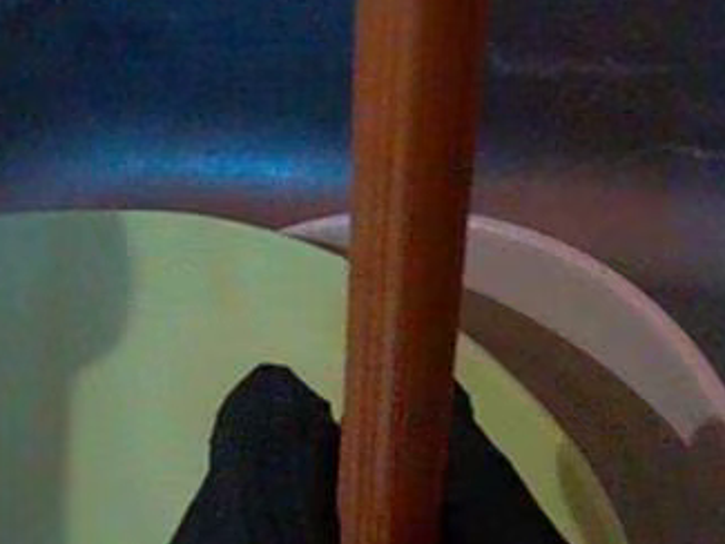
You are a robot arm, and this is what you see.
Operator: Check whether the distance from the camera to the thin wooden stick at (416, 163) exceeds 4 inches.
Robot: no
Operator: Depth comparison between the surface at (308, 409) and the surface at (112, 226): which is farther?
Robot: the surface at (112, 226)
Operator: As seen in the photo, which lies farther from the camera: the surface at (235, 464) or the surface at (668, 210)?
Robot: the surface at (668, 210)
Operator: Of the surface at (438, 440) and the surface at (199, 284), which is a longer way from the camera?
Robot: the surface at (199, 284)
